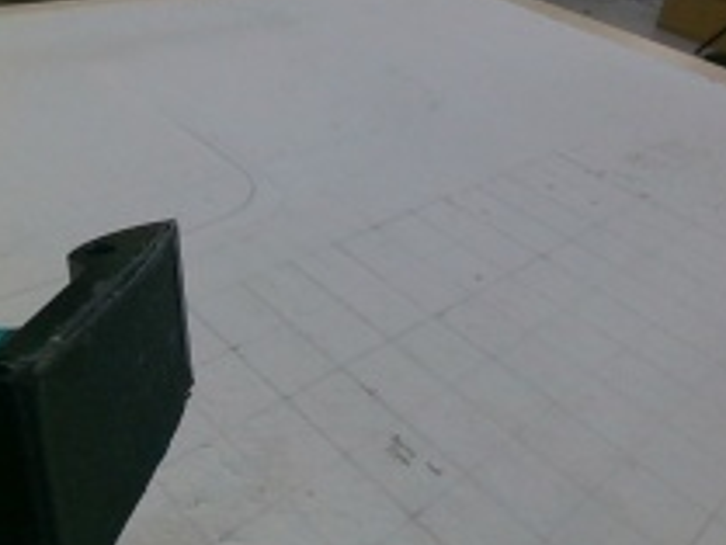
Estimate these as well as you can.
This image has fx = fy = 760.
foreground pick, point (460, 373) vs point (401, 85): Point (460, 373).
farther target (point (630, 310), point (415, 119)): Point (415, 119).
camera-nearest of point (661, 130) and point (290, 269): Point (290, 269).
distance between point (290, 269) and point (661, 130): 0.241 metres.
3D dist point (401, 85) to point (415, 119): 0.043 metres.
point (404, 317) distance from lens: 0.237 metres.
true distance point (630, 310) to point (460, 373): 0.074 metres.
